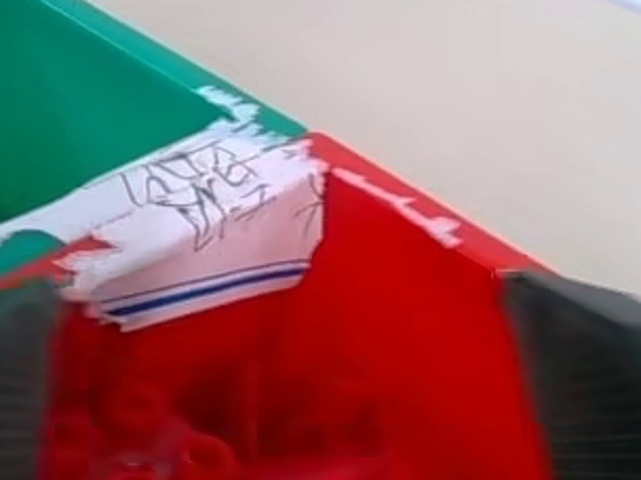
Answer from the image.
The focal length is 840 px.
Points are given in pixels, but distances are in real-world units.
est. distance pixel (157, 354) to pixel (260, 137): 0.05 m
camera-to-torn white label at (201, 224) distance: 0.15 m
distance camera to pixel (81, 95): 0.21 m
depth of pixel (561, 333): 0.09 m
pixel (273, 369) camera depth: 0.18 m
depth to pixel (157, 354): 0.15 m
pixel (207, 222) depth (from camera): 0.15 m
